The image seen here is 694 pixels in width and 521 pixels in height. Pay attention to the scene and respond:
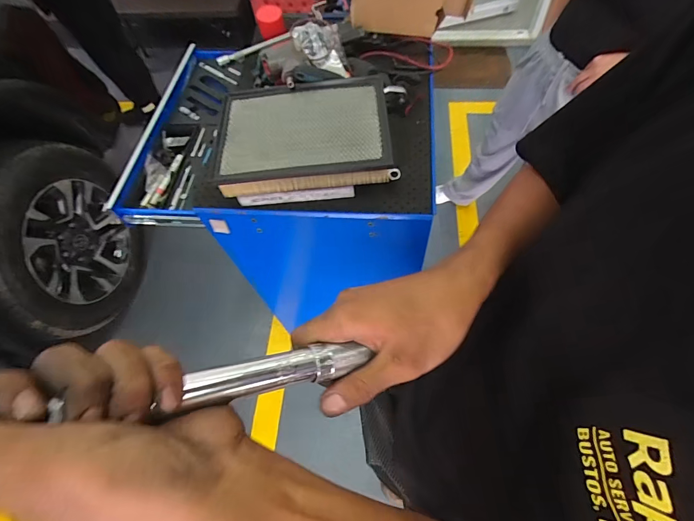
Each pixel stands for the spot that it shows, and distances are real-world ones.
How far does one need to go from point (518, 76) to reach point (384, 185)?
2.686ft

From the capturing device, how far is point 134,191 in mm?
839

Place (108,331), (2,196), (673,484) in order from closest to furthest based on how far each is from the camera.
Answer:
(673,484), (2,196), (108,331)

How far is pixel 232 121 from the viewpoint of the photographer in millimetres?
688

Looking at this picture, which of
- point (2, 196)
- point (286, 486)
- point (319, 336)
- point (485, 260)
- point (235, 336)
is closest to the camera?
point (286, 486)

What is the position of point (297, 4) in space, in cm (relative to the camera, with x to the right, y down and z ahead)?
(-30.3, -161.0, 225.4)

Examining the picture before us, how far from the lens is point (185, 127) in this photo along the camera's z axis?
94.9 cm

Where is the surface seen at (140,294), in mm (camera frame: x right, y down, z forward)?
(-1004, 169, 1745)

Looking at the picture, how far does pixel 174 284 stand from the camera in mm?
1806

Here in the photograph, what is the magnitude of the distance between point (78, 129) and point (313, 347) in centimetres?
178.8

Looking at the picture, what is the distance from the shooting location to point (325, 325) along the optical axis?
0.241 m

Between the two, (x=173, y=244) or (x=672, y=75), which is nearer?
(x=672, y=75)

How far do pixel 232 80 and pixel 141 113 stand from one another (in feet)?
4.737

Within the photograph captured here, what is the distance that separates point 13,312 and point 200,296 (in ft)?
2.423

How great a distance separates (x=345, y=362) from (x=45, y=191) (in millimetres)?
1573

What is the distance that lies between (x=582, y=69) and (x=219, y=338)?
1.916m

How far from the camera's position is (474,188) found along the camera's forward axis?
161.6 centimetres

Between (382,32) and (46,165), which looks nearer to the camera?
(382,32)

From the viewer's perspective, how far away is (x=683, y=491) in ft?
0.474

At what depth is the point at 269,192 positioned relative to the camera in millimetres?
658

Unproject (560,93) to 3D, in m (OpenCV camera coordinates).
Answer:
(0.627, -0.489, 1.003)

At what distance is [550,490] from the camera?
0.218m

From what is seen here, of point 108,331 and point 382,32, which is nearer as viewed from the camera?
point 382,32
